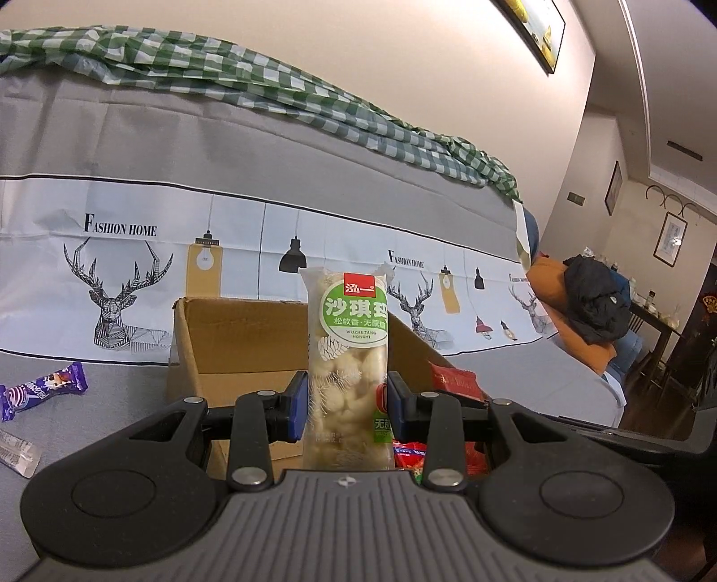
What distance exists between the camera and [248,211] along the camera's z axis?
1.784ft

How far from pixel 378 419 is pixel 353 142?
2.111 feet

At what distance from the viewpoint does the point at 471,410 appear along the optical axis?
3.74 inches

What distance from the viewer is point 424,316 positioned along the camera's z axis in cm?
77.6

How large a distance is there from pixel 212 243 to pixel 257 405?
48.1 centimetres

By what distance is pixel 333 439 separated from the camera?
0.450 feet

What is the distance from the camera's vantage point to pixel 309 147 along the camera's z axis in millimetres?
594

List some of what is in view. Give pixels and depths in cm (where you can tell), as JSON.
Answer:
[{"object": "candy bar", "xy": [41, 394]}, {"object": "sofa cover", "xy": [224, 157], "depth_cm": 49.7}, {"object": "tall snack pack", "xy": [347, 358], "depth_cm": 15.0}, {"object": "checked cloth", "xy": [269, 76], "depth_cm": 51.5}]

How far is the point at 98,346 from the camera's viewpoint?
0.346 m

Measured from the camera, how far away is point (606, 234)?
3.159m

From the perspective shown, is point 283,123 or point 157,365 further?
point 283,123

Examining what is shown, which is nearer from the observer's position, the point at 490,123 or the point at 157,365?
the point at 157,365

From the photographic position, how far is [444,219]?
34.63 inches

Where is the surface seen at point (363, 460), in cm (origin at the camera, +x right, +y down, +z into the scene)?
(0.6, 7.0, 13.4)

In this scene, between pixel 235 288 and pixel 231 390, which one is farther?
pixel 235 288

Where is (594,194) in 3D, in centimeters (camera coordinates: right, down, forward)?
(240.4, -103.5, 251.3)

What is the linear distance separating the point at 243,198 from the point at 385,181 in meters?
0.341

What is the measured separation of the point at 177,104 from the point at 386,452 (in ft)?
1.834
